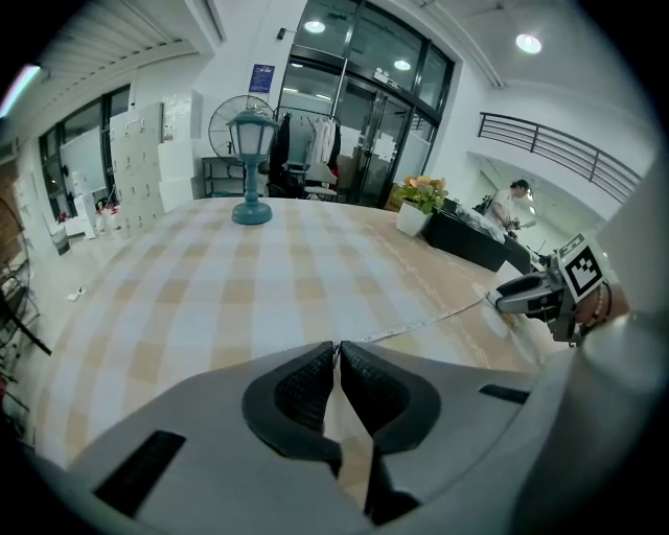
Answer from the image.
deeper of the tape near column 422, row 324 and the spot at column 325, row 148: The spot at column 325, row 148.
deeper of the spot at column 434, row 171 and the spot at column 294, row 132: The spot at column 434, row 171.
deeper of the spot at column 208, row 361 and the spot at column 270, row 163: The spot at column 270, row 163.
